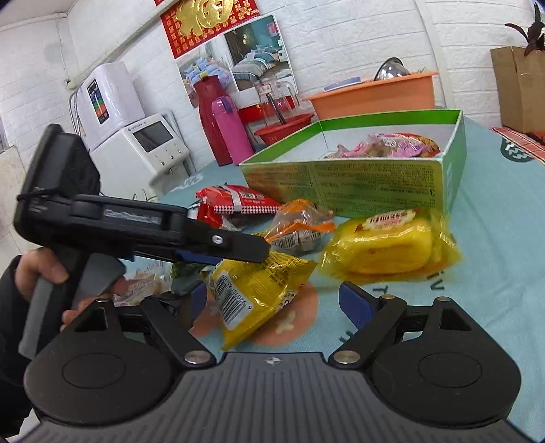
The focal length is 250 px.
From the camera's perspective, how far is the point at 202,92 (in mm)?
678

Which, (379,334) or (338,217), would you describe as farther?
(338,217)

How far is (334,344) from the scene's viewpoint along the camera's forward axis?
0.143m

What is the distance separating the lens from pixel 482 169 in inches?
9.34

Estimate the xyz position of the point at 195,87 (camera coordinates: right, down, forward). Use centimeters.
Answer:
(-24.6, -41.5, 68.4)

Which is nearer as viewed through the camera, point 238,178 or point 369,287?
point 369,287

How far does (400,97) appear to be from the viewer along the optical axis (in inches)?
16.73

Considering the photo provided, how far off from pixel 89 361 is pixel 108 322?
0.021m

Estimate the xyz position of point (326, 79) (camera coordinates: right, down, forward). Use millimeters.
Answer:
(157, -428, 670)

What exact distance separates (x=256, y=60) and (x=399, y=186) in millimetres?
689

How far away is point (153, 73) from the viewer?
2.609 ft

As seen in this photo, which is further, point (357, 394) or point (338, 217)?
point (338, 217)

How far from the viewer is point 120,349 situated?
0.167ft

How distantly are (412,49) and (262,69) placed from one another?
467mm

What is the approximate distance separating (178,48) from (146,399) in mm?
999

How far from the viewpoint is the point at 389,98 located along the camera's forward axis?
1.418ft

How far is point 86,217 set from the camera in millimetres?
110
